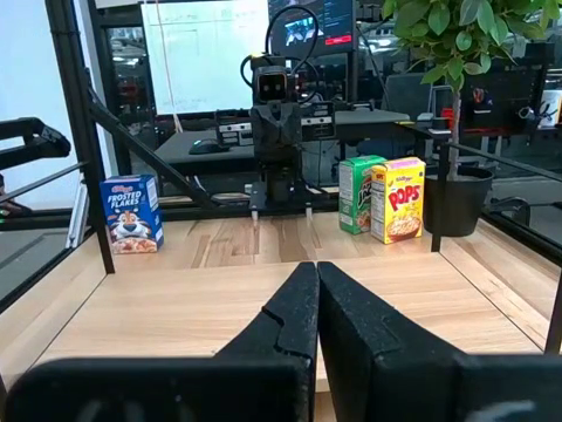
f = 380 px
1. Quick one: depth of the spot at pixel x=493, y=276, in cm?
50.1 centimetres from the camera.
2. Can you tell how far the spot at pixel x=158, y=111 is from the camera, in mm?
Maybe 3519 millimetres.
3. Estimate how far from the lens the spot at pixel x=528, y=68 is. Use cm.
208.6 centimetres, roughly.
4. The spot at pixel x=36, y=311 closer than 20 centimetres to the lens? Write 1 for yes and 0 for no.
0
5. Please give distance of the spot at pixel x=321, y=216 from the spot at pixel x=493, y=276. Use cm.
It's about 33.5 centimetres.
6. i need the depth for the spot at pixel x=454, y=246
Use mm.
Estimated at 589 millimetres.
